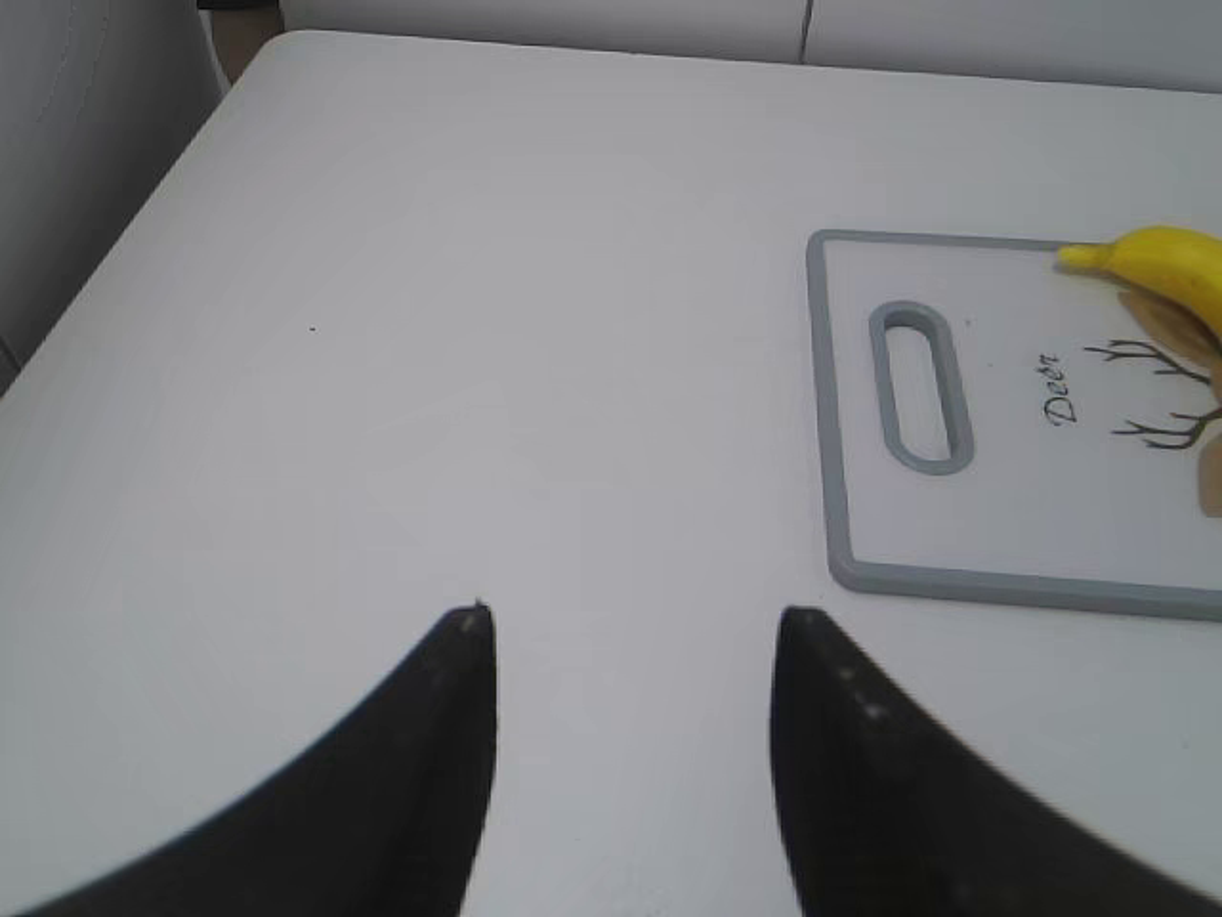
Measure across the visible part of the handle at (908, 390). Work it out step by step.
Physical size ≈ 4.0 cm
Endpoints: (880, 396), (960, 380)
Size in pixels = √((960 - 880)² + (396 - 380)²) = 82 px
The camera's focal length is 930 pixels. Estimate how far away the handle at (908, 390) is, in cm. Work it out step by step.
Distance from the camera = focal length · physical size / size in pixels = 930 · 4.0 / 82 = 45.4 cm
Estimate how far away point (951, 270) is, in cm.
50.8
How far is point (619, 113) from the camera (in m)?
0.615
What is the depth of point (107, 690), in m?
0.360
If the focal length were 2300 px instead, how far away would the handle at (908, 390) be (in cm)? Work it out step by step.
Distance from the camera = focal length · physical size / size in pixels = 2300 · 4.0 / 82 = 112.2 cm
